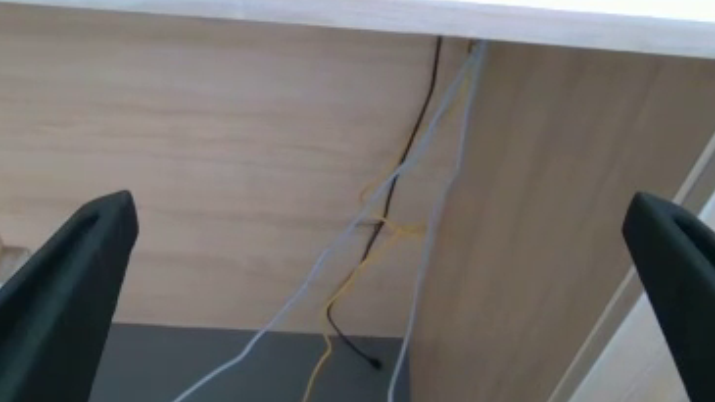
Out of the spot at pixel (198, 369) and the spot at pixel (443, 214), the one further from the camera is the spot at pixel (198, 369).
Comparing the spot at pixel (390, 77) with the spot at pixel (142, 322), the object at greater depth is the spot at pixel (142, 322).
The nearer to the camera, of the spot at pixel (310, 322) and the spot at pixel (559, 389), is the spot at pixel (559, 389).
